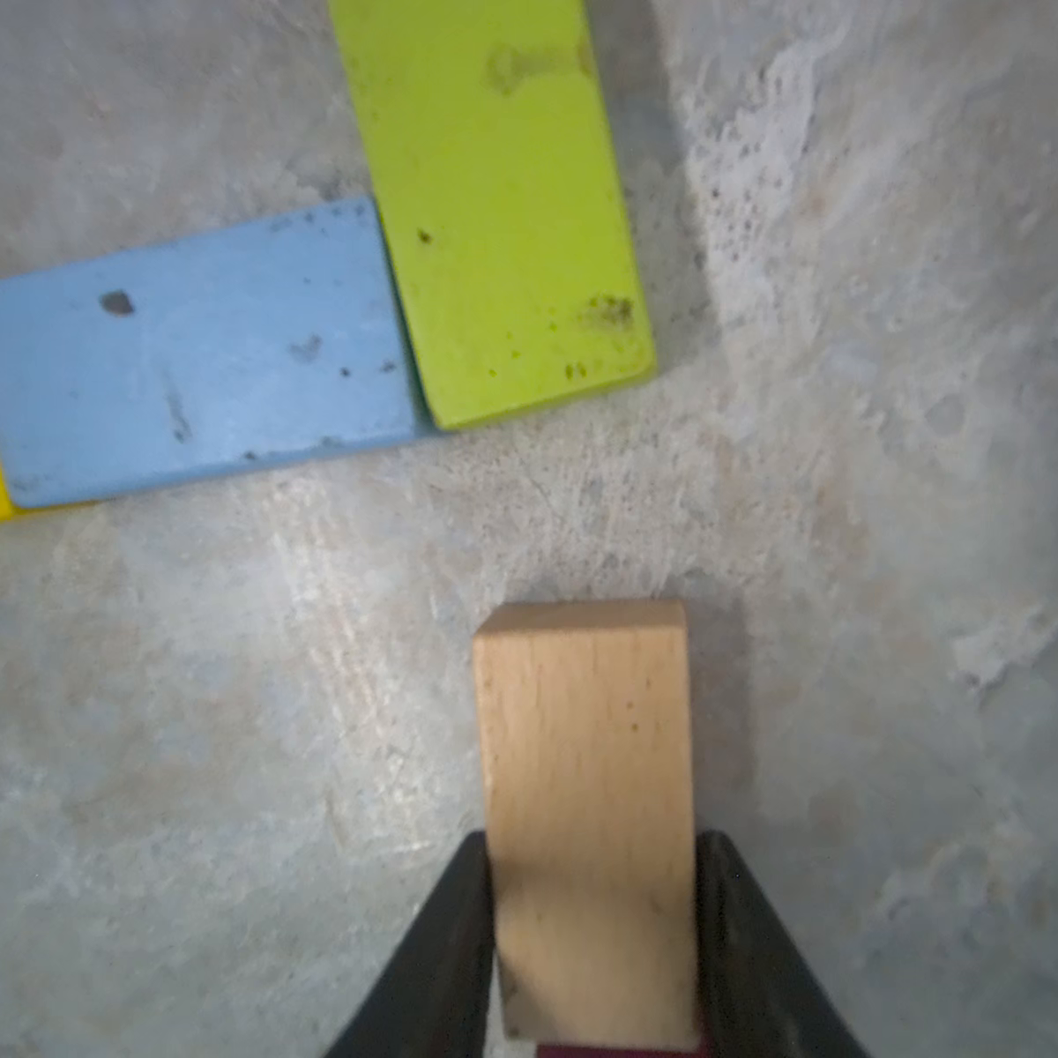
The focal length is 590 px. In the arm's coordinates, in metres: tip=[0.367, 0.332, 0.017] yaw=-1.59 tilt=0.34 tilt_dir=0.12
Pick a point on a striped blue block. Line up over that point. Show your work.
Striped blue block: pixel (210, 354)
Spot straight below the gripper: (608, 867)
Offset right in the picture ≈ -0.052 m
Offset up in the picture ≈ 0.073 m
Picture right, in the arm's axes = (cos(yaw), sin(yaw)) = (cos(-1.59), sin(-1.59)) = (-0.019, -1.000)
Picture up, in the arm's axes = (-sin(yaw), cos(yaw)) = (1.000, -0.019)
Move = offset right * picture right + offset up * picture up = -0.052 * (-0.019, -1.000) + 0.073 * (1.000, -0.019) = (0.074, 0.051) m
Goal = tip + move = (0.367, 0.332) + (0.074, 0.051) = (0.441, 0.383) m
Length of the move = sqrt(0.074^2 + 0.051^2) = 0.090 m
Lined up before the move (within 0.02 m)? 0.090 >= 0.02, so no
